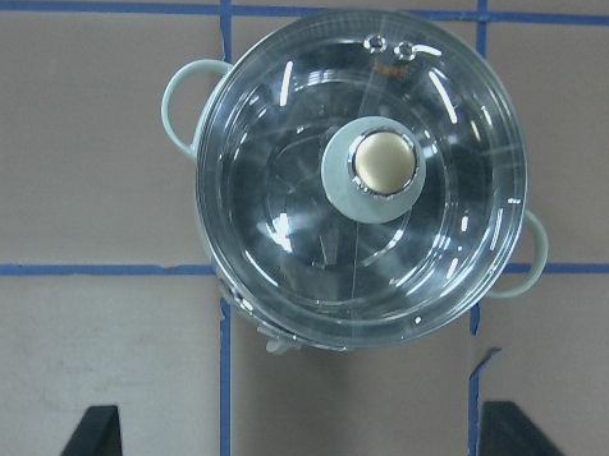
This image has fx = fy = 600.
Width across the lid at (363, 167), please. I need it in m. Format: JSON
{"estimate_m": 0.231}
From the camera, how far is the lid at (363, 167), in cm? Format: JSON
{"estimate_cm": 37.0}
